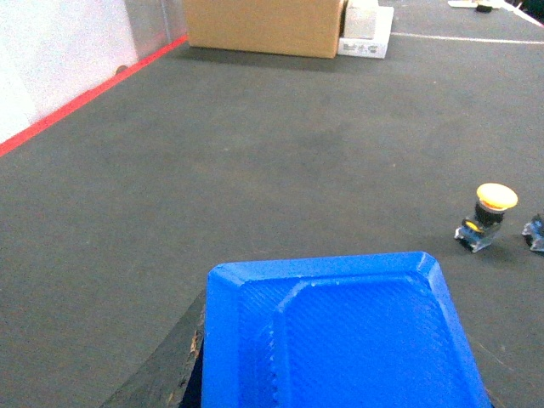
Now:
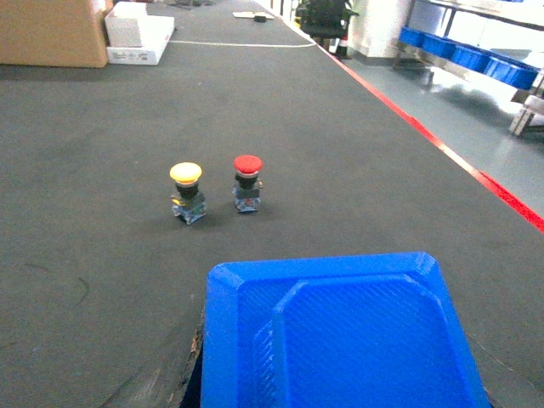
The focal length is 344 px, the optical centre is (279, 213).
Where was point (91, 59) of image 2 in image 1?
[324, 49]
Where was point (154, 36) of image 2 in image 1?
[383, 28]
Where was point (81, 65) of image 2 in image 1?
[315, 55]
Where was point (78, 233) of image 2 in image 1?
[356, 235]
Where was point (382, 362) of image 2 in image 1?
on the gripper
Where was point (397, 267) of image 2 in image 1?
on the gripper
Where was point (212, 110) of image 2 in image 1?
[457, 114]
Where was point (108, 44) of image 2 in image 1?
[341, 35]
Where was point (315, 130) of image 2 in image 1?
out of view
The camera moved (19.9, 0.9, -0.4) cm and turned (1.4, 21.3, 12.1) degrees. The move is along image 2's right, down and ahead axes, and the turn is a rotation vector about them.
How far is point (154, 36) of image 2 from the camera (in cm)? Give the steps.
Match in image 1: (383, 28)
Lens distortion: small
Without the rotation = (383, 28) rotated by (-1.4, -21.3, -12.1) degrees = (214, 39)
Parallax in x = 214 - 154 = 60 px
Pixels from centre = 214 - 279 = -65 px
Depth = (focal length · move right - pixels from centre · move ahead) / parallax = (344 · 19.9 - (-65) · (-0.4)) / 60 = (6845.6 - 26) / 60 = 6819.6 / 60 = 113.7 cm
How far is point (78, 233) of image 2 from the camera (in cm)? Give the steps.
Match in image 1: (356, 235)
Lens distortion: small
Without the rotation = (356, 235) rotated by (-1.4, -21.3, -12.1) degrees = (231, 240)
Parallax in x = 231 - 78 = 153 px
Pixels from centre = 231 - 279 = -48 px
Depth = (focal length · move right - pixels from centre · move ahead) / parallax = (344 · 19.9 - (-48) · (-0.4)) / 153 = (6845.6 - 19.2) / 153 = 6826.4 / 153 = 44.6 cm
